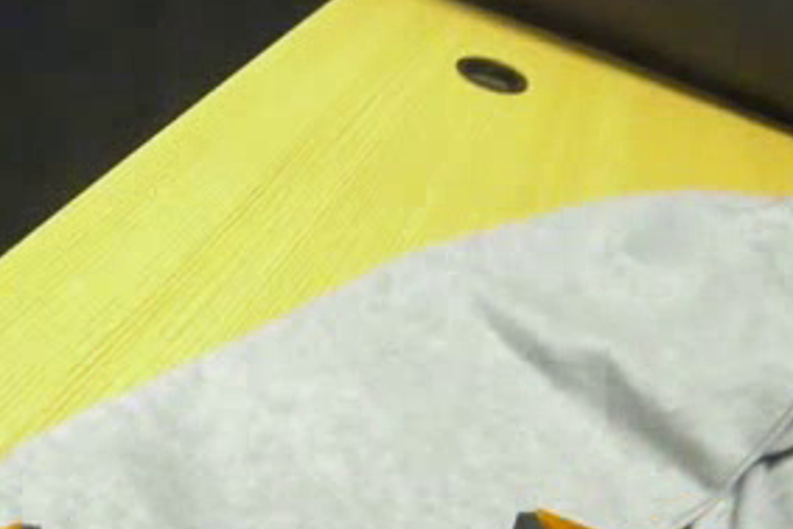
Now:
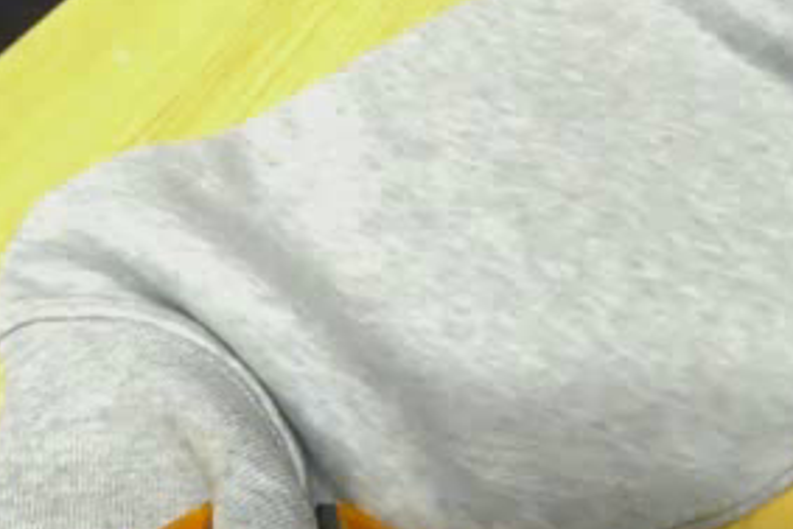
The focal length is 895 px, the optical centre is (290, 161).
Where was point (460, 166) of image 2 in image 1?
[304, 408]
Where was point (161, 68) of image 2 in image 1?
[103, 302]
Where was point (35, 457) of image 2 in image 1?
out of view
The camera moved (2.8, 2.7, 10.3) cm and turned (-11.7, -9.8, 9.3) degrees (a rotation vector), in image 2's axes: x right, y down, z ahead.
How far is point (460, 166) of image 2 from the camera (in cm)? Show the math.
Match in image 1: (304, 408)
Lens distortion: too large to triangulate
Estimated depth ≈ 20.3 cm
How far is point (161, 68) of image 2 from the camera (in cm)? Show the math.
Match in image 1: (103, 302)
Lens distortion: too large to triangulate
Estimated depth ≈ 24.7 cm
